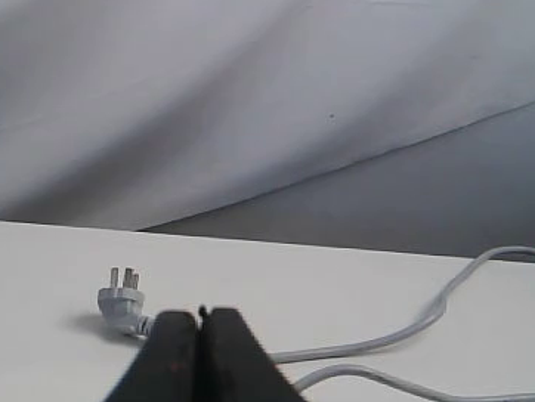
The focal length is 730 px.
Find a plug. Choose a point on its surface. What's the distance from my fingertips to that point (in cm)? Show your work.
Where the fingertips would meet: at (202, 391), depth ≈ 12.0 cm
Plug: at (120, 306), depth ≈ 53.0 cm
Ahead = object depth − fingertip depth = 53.0 − 12.0 = 41.0 cm
Right of the fingertips ≈ -5.4 cm
Down from the fingertips ≈ 4.7 cm
Straight-line distance = √(ahead² + right² + down²) = √(41.0² + (-5.4)² + 4.7²) = 41.6 cm
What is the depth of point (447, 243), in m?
1.012
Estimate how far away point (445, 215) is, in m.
0.995
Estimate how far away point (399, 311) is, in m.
0.605
